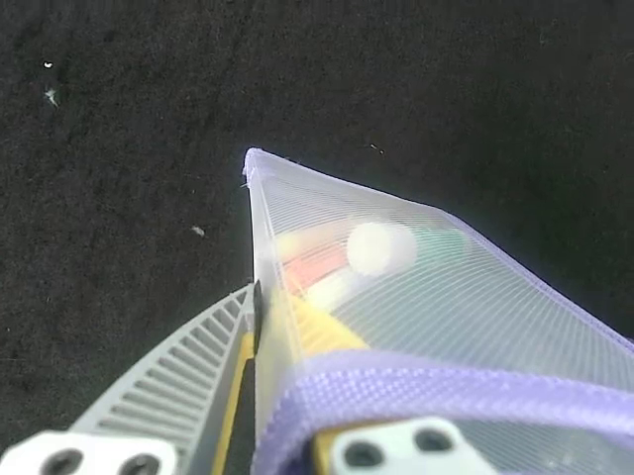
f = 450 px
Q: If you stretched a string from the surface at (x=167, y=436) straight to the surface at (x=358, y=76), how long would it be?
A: That's roughly 24.1 centimeters.
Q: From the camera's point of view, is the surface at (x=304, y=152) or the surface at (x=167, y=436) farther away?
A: The farther one is the surface at (x=304, y=152).
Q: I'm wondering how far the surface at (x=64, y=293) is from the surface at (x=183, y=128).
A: That's roughly 11.8 centimeters.
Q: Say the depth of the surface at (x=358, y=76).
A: Approximately 27.4 centimeters.
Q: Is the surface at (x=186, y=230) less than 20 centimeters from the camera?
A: nope
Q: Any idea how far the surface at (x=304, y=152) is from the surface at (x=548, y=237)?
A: Just about 16.7 centimeters.
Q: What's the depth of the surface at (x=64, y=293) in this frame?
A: 26.3 centimeters, roughly.
